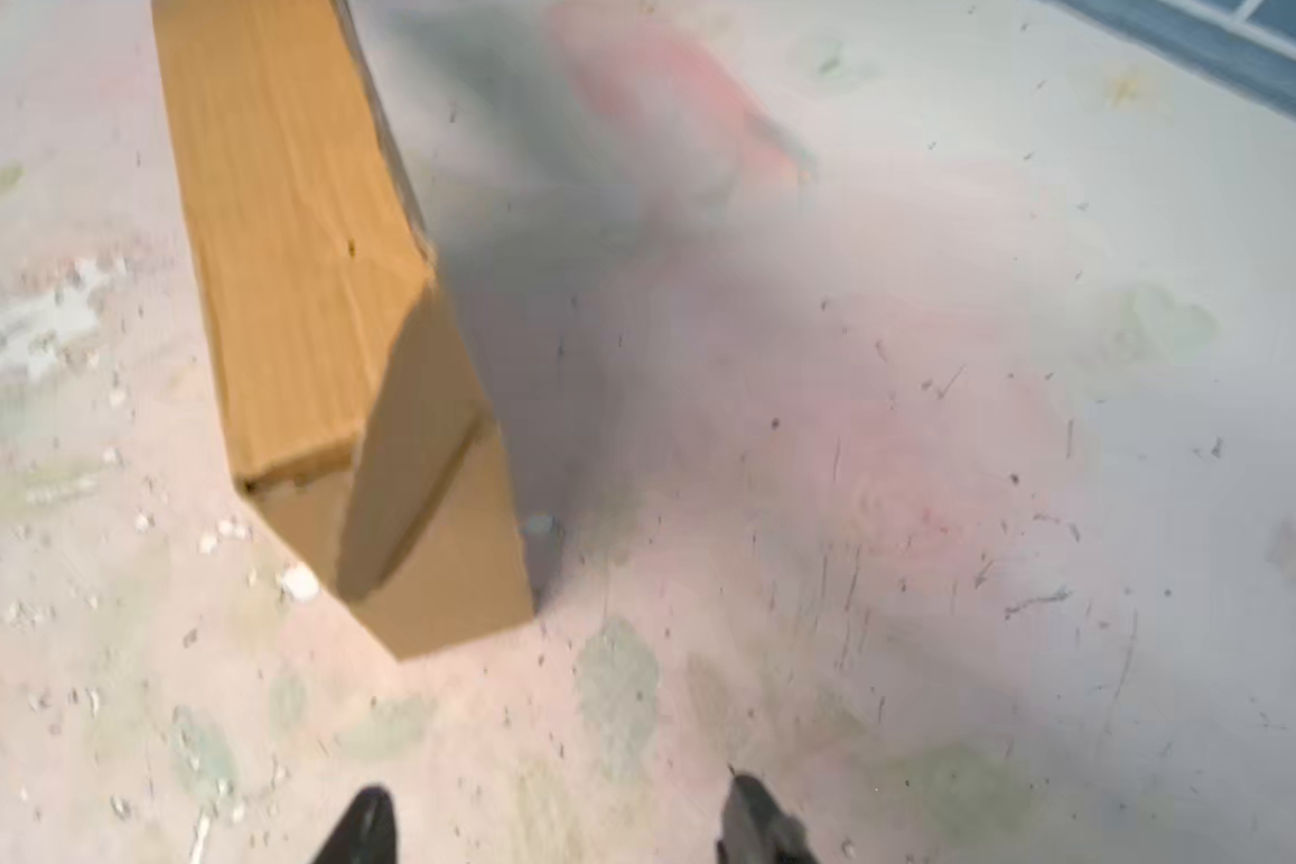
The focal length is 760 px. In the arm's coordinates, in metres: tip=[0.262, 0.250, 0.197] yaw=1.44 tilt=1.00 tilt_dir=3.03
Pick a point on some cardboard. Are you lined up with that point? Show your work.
Cardboard: at (338, 235)
Spot straight below the gripper: (562, 845)
Error right in the image ≈ -0.043 m
Error up in the image ≈ 0.104 m
Image right, in the arm's axes = (cos(yaw), sin(yaw)) = (cos(1.44), sin(1.44)) = (0.130, 0.991)
Image up, in the arm's axes = (-sin(yaw), cos(yaw)) = (-0.991, 0.130)
Move = error right × image right + error up × image up = -0.043 × (0.130, 0.991) + 0.104 × (-0.991, 0.130) = (-0.109, -0.029) m
New position = tip + move = (0.262, 0.250) + (-0.109, -0.029) = (0.153, 0.221) m
Distance to move = √((-0.109)² + (-0.029)²) = 0.113 m
Lined up (within 0.02 m)? 0.113 ≥ 0.02, so no
